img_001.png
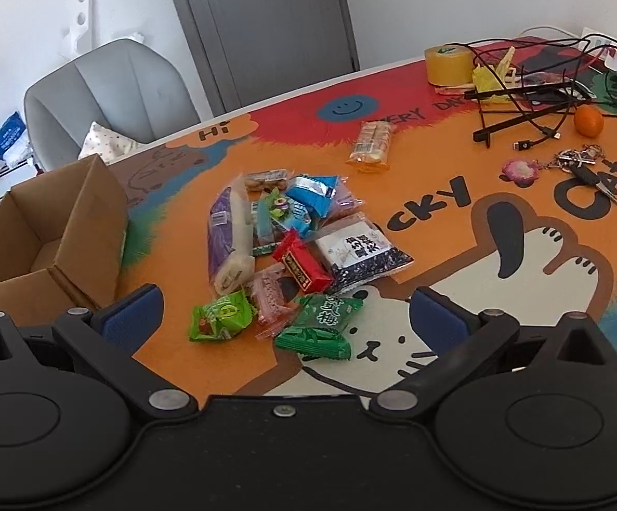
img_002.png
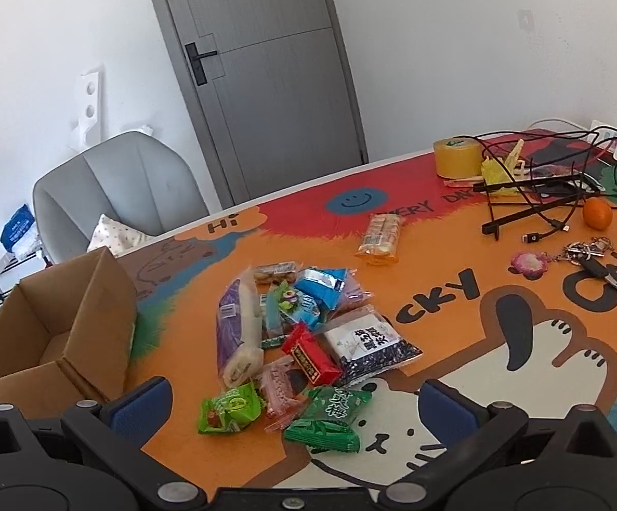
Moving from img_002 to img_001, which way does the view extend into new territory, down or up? Down.
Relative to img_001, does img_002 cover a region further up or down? Up.
